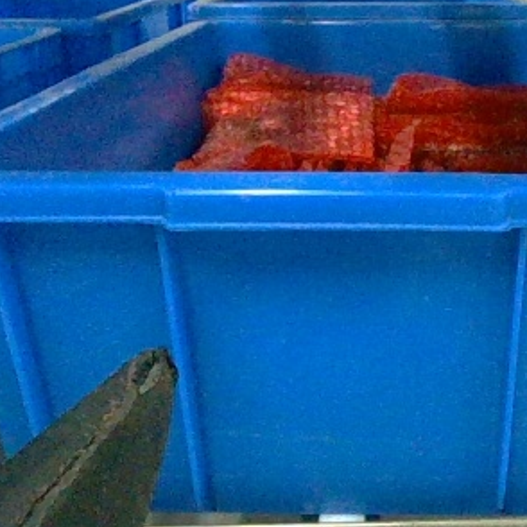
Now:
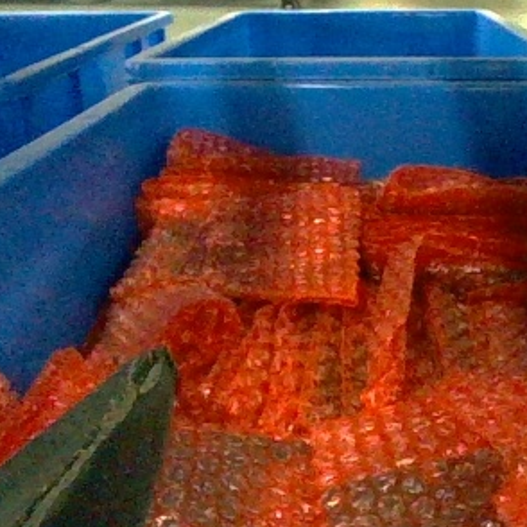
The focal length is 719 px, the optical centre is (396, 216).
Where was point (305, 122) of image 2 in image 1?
[329, 50]
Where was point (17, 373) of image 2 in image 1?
hidden
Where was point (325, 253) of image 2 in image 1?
[349, 130]
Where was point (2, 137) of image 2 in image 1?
[89, 65]
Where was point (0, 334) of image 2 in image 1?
[133, 162]
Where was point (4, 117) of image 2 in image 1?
[91, 48]
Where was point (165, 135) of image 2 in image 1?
[221, 58]
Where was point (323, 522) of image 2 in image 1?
hidden
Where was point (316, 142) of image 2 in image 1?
[337, 65]
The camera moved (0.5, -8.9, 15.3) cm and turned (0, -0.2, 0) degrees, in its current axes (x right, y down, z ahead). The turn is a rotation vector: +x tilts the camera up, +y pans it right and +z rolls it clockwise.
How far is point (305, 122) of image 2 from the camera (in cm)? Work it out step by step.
Same point in image 1: (329, 50)
Lens distortion: small
Corrected for the turn = (329, 50) rotated by (0, 0.2, 0) degrees = (332, 50)
Parallax in y = 50 - 122 = -72 px
Pixels from centre = 50 - 216 = -166 px
Depth = (focal length · move down - pixels from centre · move ahead) / parallax = (719 · (-8.9) - (-166) · 15.3) / (-72) = (-6399.1 - (-2539.8)) / (-72) = -3859.3 / (-72) = 53.6 cm
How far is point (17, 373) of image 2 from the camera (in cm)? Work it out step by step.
Same point in image 1: hidden, so can't triangulate
Estimated depth ≈ 33.1 cm
